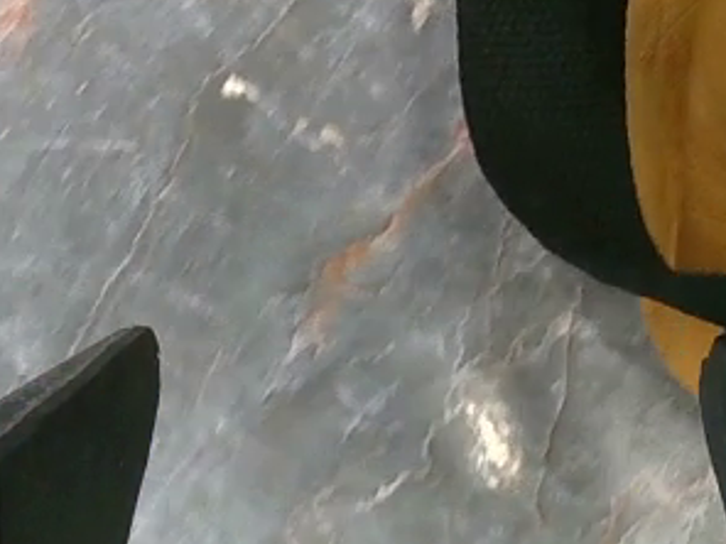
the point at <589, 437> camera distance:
0.22 meters.
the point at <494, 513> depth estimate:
0.21 meters.
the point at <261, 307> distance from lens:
0.22 meters.
